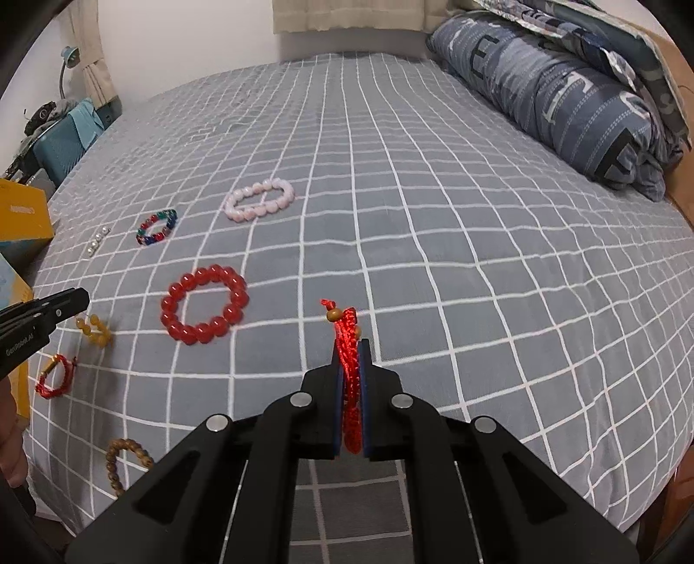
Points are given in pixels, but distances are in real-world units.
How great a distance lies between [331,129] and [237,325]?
1.250ft

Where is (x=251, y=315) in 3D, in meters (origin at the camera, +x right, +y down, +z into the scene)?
(-0.074, 0.023, 0.183)

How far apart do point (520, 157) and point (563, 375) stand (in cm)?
38.1

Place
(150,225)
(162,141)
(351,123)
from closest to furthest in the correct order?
(150,225) → (351,123) → (162,141)

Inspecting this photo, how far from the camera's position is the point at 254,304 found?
0.189 m

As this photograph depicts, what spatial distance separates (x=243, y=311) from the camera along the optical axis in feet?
0.605

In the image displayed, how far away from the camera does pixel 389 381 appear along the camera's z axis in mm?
83

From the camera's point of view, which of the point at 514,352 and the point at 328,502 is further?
the point at 514,352

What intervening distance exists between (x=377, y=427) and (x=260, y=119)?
0.605 m

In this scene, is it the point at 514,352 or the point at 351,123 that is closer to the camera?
the point at 514,352

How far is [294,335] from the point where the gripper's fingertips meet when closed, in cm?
6.1

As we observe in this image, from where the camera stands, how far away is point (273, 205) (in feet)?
0.833

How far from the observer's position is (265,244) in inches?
8.93

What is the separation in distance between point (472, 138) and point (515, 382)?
42.4cm

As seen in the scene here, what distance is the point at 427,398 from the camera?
15.0 centimetres

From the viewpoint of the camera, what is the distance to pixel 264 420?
0.061m

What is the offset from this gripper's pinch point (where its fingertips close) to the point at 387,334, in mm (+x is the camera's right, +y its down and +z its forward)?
(21, -2, 45)

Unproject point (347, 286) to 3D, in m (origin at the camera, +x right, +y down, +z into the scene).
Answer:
(-0.005, 0.003, 0.198)

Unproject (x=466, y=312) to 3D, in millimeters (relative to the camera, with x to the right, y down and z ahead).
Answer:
(82, 22, 184)

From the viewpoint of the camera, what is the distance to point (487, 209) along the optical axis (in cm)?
25.5

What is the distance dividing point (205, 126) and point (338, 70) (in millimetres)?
483

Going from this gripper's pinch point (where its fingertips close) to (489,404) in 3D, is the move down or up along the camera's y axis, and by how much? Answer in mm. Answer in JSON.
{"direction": "down", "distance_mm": 42}

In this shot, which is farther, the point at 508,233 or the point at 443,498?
the point at 508,233

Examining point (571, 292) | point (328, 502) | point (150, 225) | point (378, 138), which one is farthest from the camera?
point (378, 138)

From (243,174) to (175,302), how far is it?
20.6 centimetres

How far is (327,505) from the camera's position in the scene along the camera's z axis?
0.110 m

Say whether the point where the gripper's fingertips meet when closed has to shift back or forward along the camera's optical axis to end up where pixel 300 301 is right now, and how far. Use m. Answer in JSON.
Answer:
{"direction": "forward", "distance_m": 0.061}
